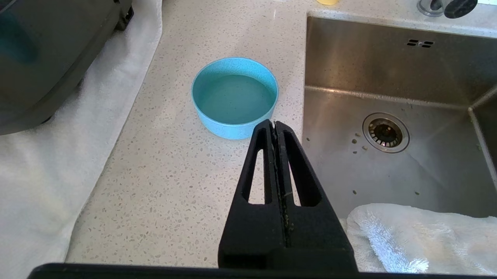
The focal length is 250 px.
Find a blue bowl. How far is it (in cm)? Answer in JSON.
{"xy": [235, 84], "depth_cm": 37.5}
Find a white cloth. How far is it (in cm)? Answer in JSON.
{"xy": [54, 155], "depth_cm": 32.3}
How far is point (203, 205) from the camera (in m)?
0.30
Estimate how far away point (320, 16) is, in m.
0.47
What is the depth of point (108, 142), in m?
0.34
